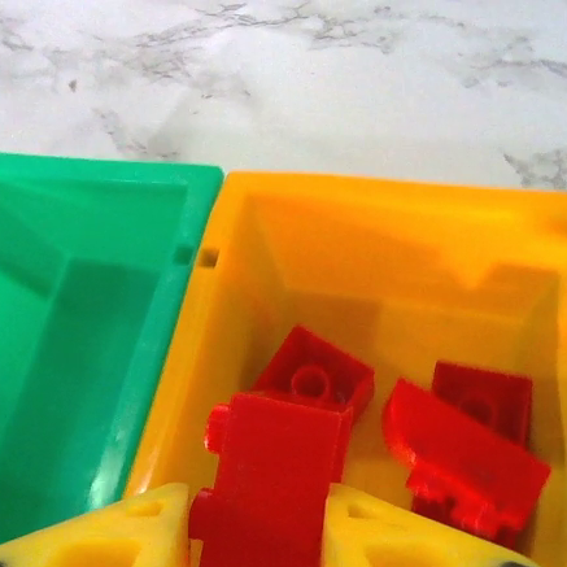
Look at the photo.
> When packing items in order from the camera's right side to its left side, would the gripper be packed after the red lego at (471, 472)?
yes
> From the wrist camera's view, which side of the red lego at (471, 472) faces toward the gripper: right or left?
left
